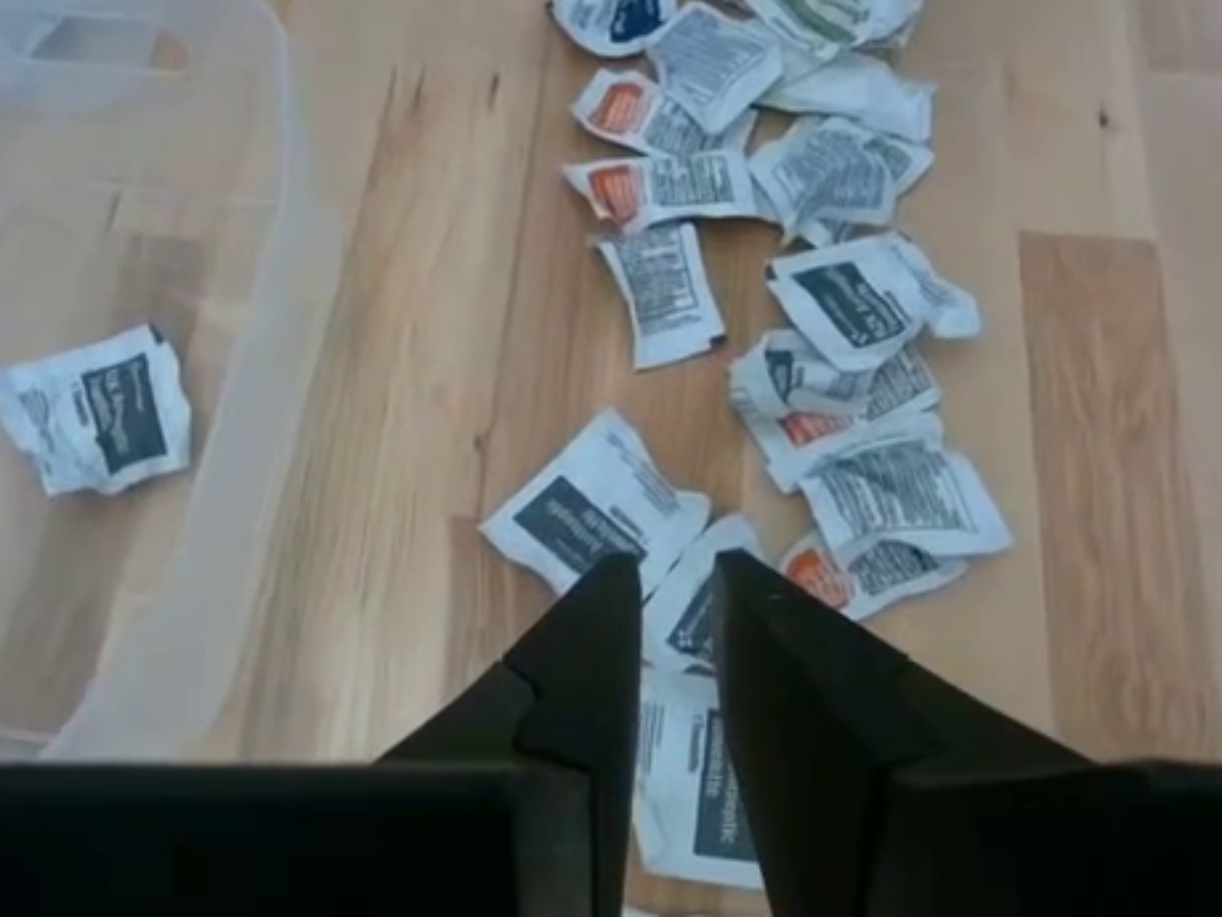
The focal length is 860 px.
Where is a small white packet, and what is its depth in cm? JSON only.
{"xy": [96, 415], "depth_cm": 25.4}
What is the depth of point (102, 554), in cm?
24.8
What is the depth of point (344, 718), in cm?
23.3
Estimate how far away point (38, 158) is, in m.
0.30
